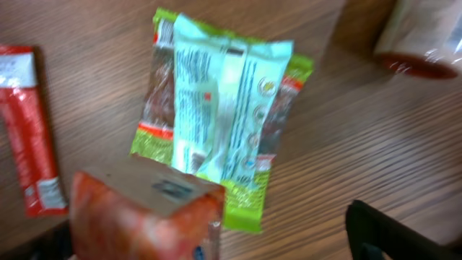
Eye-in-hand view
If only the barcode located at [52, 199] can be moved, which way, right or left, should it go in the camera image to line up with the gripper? right
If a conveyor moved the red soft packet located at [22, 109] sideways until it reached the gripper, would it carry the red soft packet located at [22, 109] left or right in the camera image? right
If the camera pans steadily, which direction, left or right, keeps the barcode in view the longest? left
